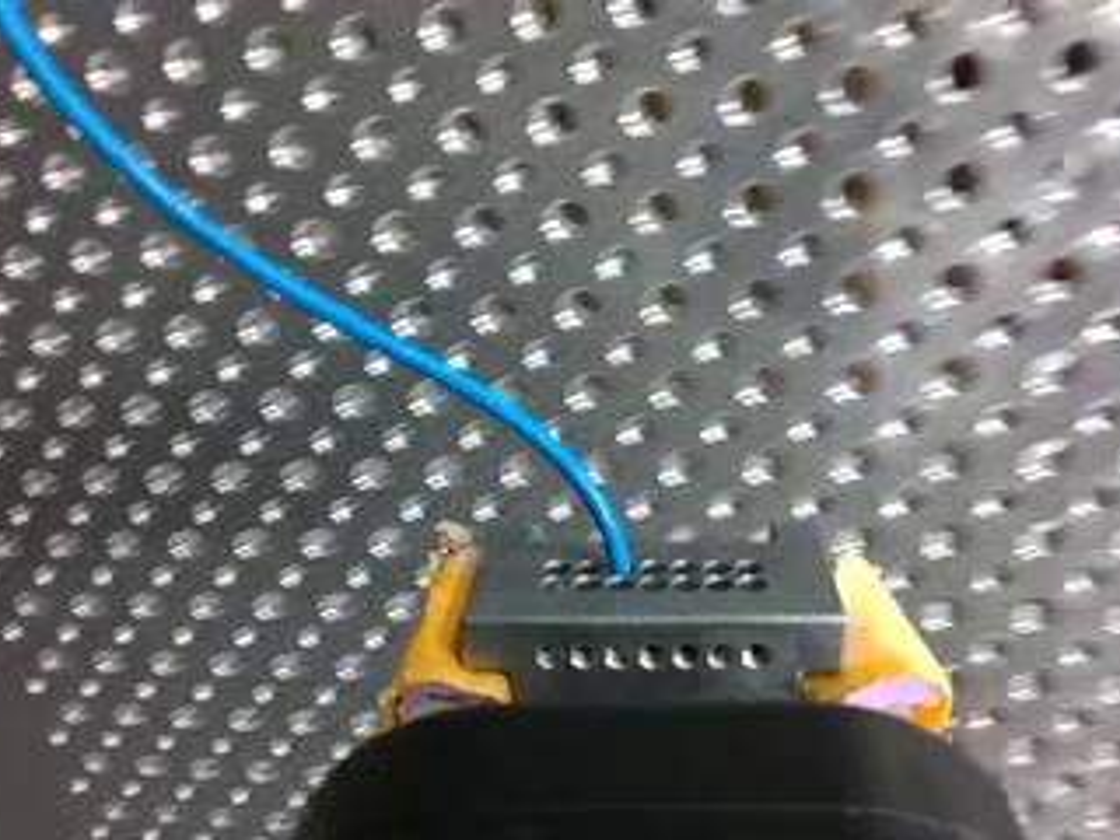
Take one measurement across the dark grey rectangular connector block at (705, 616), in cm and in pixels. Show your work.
Physical size ≈ 4.0 cm
Opposite edges: (466, 619), (841, 615)
Apparent size = sqrt((841 - 466)^2 + (619 - 615)^2) = 375 px
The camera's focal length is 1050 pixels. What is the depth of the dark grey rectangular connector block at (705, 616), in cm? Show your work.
Distance from the camera = focal length * physical size / apparent size = 1050 * 4.0 / 375 = 11.2 cm
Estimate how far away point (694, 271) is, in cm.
22.6
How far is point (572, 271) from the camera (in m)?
0.232
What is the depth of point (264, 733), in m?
0.317
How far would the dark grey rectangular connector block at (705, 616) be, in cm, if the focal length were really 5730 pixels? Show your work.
Distance from the camera = focal length * physical size / apparent size = 5730 * 4.0 / 375 = 61.1 cm
